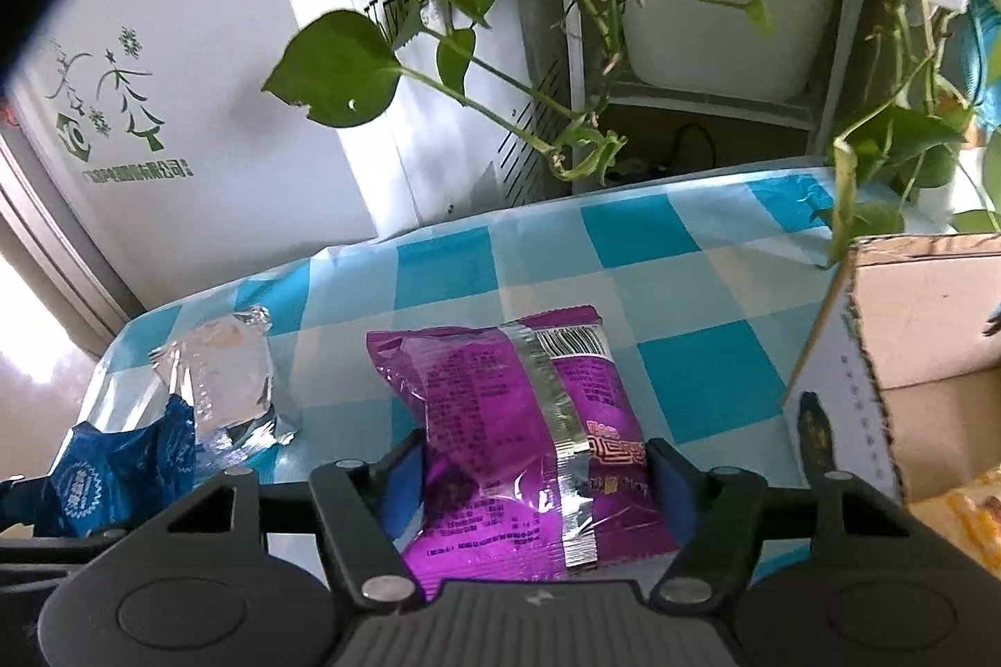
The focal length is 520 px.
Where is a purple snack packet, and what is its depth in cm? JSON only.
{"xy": [537, 487], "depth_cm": 11.8}
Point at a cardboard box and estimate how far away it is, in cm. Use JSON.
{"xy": [898, 397], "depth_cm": 16.8}
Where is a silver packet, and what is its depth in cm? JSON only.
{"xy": [221, 366], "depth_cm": 20.7}
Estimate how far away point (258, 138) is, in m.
0.26
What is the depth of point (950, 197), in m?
0.25
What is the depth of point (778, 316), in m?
0.23
